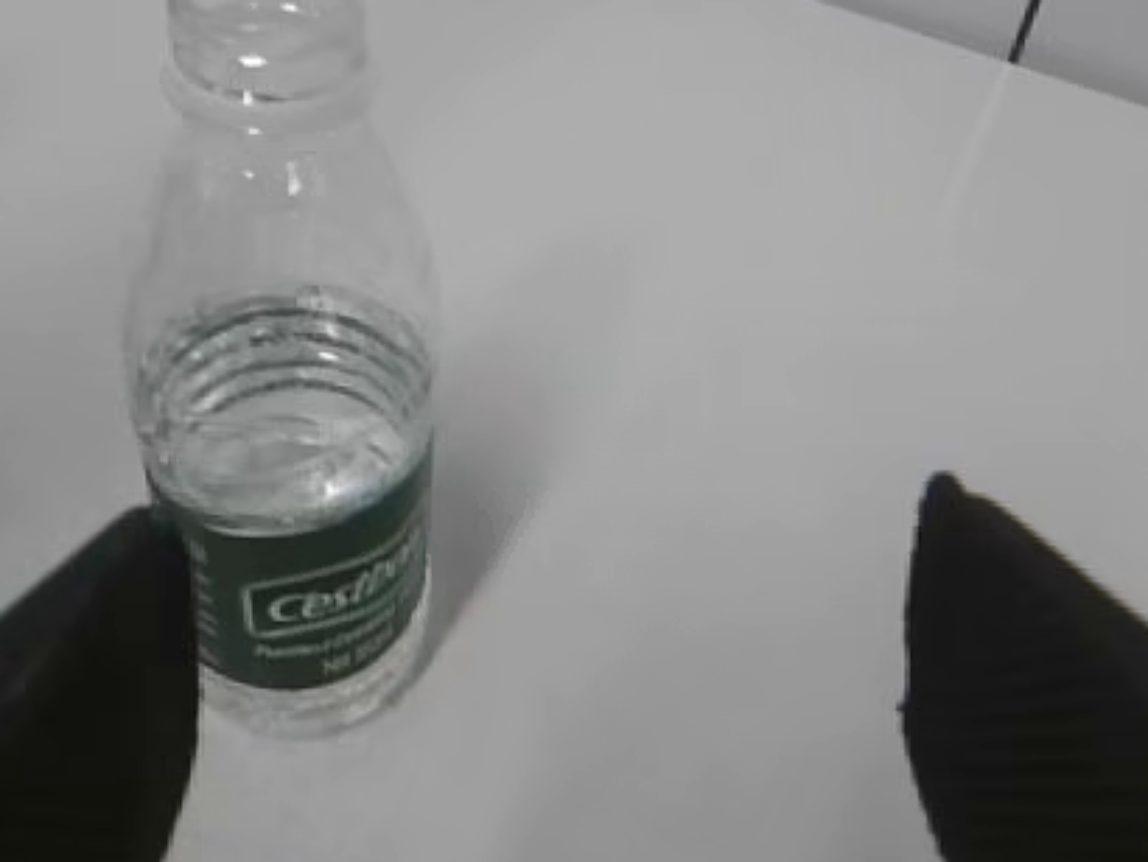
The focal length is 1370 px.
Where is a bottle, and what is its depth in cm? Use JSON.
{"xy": [287, 295], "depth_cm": 23.0}
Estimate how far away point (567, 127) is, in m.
0.478
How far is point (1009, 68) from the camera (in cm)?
52.8
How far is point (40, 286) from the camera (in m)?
0.396
